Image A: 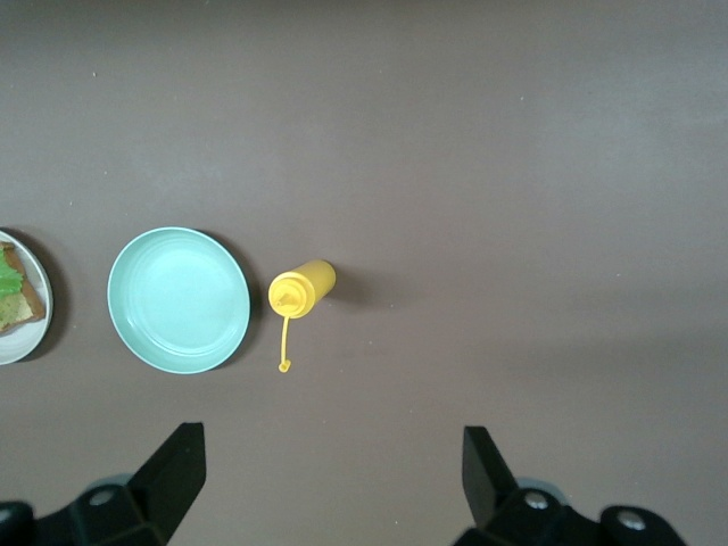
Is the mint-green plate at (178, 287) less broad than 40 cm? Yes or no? Yes
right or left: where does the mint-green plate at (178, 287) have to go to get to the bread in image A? Left
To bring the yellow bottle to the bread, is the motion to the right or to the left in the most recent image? Left
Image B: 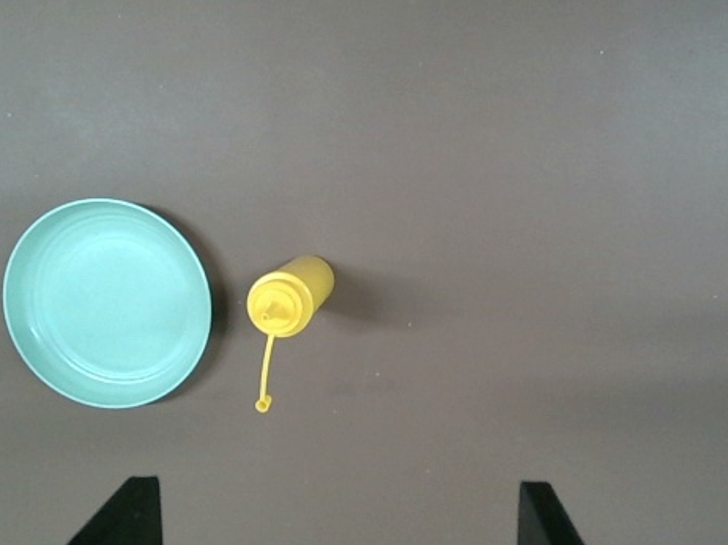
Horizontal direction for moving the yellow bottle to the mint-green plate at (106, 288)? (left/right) Left
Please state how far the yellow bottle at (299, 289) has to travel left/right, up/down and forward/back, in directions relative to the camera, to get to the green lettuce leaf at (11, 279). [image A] 42.1 cm to the left / 0.8 cm up / 16.6 cm forward
